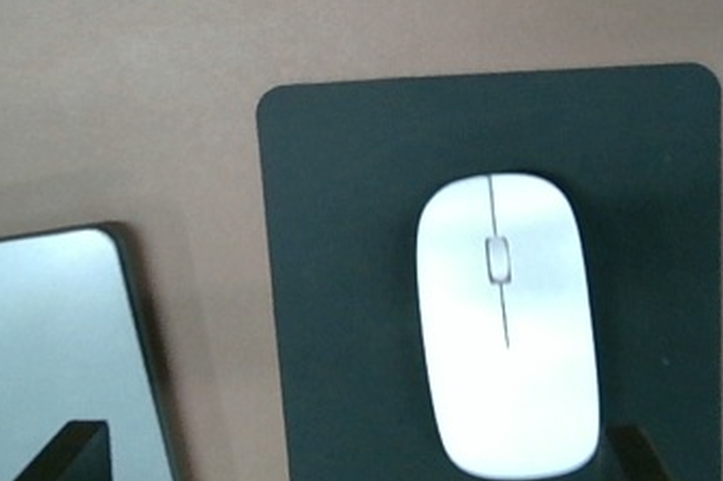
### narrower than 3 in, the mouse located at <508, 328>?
Yep.

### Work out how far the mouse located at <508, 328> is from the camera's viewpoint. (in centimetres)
28.3

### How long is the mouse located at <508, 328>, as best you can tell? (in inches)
4.4

